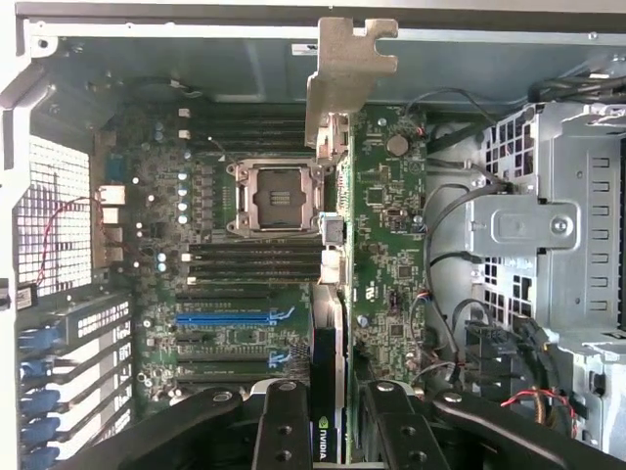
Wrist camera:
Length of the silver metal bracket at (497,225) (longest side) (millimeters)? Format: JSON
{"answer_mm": 91}
